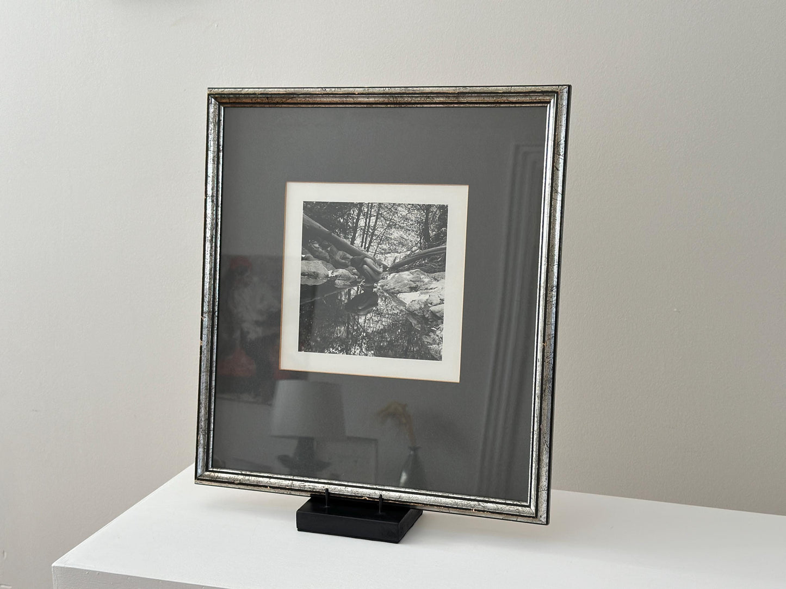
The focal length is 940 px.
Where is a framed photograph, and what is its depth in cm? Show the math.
Location: (384, 293)
Opposite edges: (384, 89), (388, 500)
Size in pixels = √((388 - 384)² + (500 - 89)²) = 411 px
True size ≈ 48.4 cm
Distance from the camera = focal length · true size / size in pixels = 940 · 48.4 / 411 = 110.7 cm
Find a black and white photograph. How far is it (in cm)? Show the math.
Location: (373, 278)
Opposite edges: (370, 374), (376, 185)
Size in pixels = √((376 - 370)² + (374 - 185)²) = 189 px
True size ≈ 22.2 cm
Distance from the camera = focal length · true size / size in pixels = 940 · 22.2 / 189 = 110.4 cm
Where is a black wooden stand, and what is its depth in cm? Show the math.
Location: (355, 518)
Opposite edges: (297, 513), (415, 520)
Size in pixels = √((415 - 297)² + (520 - 513)²) = 118 px
True size ≈ 13.8 cm
Distance from the camera = focal length · true size / size in pixels = 940 · 13.8 / 118 = 109.9 cm
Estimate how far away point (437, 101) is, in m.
1.081
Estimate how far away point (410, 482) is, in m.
1.091
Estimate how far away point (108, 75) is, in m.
1.408
